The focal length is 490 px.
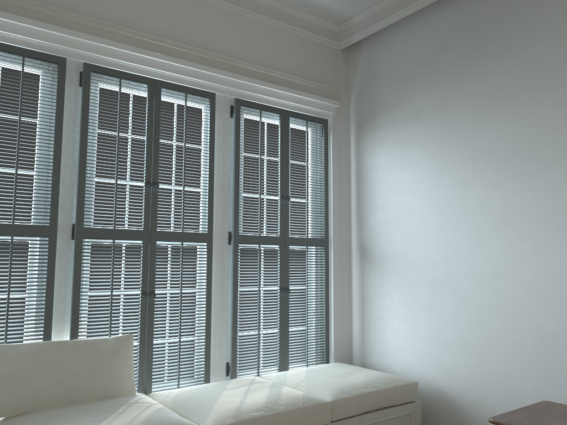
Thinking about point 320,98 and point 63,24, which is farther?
point 320,98

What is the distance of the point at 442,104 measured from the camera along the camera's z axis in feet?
11.0

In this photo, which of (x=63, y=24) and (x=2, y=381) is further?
(x=63, y=24)

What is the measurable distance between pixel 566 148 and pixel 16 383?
3.09 meters

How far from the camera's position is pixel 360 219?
12.9ft

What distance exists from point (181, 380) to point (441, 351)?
1688 mm

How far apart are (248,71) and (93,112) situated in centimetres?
118

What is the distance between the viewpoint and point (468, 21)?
3.24 metres

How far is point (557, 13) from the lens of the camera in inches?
109

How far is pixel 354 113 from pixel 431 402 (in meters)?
2.27

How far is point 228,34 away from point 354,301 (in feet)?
7.35

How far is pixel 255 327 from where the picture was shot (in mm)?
3400

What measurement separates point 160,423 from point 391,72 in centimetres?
289

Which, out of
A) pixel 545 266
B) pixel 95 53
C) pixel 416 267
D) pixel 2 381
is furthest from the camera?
pixel 416 267

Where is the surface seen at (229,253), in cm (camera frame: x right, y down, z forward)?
(-37, 28, 339)

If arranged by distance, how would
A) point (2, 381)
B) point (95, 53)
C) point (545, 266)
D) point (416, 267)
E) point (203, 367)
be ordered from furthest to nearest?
1. point (416, 267)
2. point (203, 367)
3. point (95, 53)
4. point (545, 266)
5. point (2, 381)

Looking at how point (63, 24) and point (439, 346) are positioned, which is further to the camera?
point (439, 346)

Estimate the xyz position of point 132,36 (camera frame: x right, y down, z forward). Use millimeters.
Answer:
(-942, -1097, 3054)

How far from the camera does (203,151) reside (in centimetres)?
335

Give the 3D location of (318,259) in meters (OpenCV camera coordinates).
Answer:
(0.27, 0.36, 3.78)

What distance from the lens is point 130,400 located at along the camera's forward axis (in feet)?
8.48

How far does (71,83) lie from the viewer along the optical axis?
2858mm

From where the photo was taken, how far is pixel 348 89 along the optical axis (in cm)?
414
